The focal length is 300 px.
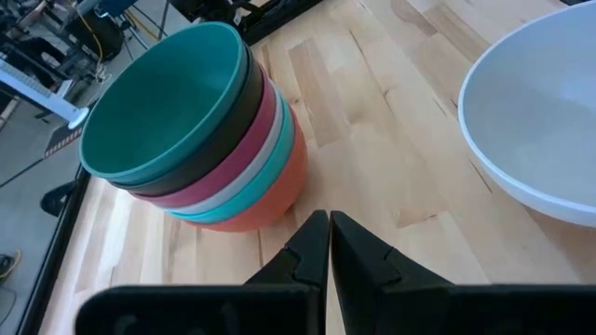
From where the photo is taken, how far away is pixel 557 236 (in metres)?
0.199

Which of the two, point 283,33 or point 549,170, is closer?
point 549,170

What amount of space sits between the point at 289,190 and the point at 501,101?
0.578 ft

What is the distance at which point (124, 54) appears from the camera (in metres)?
3.580

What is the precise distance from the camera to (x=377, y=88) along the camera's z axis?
343mm

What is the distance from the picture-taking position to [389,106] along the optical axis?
0.322 metres

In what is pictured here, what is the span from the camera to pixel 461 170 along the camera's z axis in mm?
251

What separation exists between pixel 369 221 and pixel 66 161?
346.1cm

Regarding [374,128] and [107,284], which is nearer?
[374,128]

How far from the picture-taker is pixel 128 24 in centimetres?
92.1

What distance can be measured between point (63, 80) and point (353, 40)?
446.4 cm

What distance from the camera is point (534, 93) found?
0.735 feet

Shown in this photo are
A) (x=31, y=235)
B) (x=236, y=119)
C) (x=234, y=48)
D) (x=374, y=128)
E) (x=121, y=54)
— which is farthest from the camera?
(x=121, y=54)

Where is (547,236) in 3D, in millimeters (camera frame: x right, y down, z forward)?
(166, 45, 201)

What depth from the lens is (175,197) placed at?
8.44 inches

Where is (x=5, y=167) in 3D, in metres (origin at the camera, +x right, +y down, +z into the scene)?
(-3.561, -0.040, 3.599)

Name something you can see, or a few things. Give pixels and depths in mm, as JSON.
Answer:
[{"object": "teal bowl", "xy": [163, 103], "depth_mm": 288}]

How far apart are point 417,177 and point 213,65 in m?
0.207
